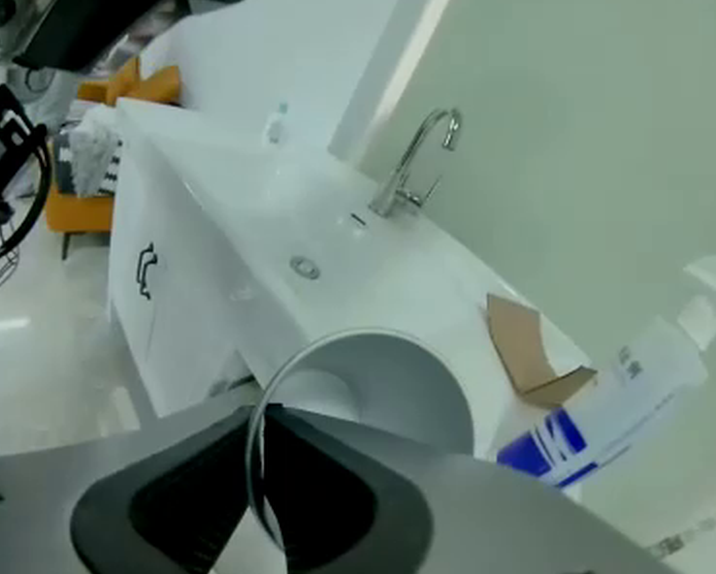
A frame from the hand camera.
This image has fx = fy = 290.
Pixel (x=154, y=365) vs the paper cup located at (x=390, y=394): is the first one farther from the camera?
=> yes
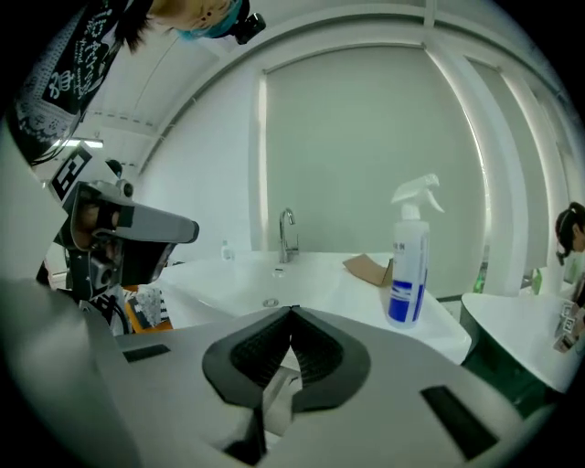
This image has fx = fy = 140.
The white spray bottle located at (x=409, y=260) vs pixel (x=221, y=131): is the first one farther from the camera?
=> no
